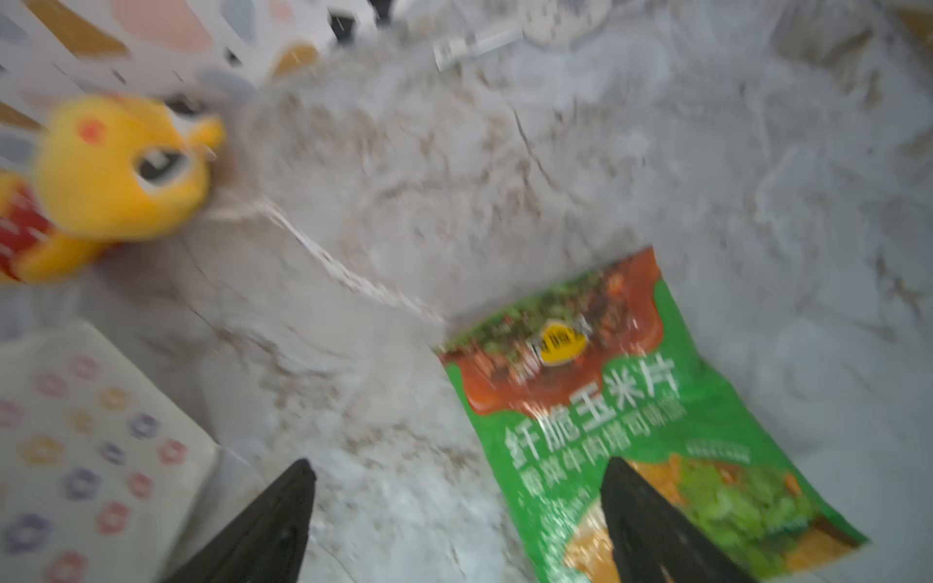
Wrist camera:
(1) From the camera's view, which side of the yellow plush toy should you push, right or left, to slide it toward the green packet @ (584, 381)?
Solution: Left.
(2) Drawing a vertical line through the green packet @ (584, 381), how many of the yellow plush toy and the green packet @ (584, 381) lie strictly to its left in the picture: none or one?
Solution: One.
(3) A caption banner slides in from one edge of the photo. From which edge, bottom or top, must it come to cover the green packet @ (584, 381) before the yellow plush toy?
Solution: Bottom.
